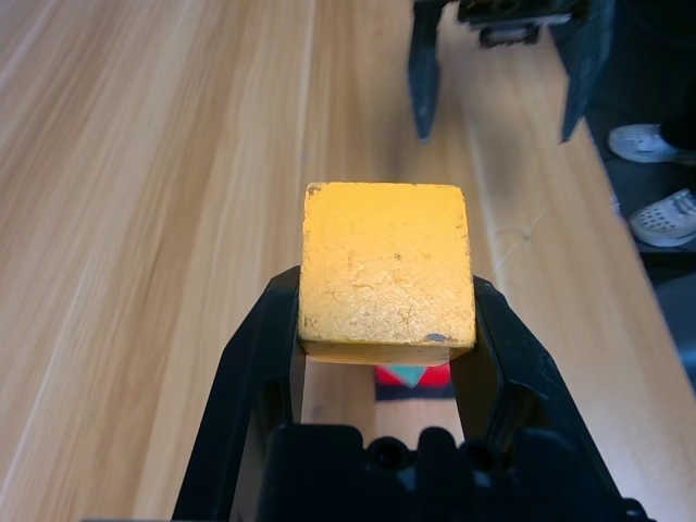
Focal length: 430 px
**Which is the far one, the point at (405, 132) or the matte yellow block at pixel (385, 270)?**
the point at (405, 132)

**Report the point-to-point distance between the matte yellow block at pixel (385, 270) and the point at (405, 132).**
0.299 m

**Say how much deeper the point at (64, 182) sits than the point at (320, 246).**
0.301 m

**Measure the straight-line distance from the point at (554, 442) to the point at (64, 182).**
0.462 m

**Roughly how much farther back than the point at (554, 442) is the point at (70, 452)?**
0.203 m

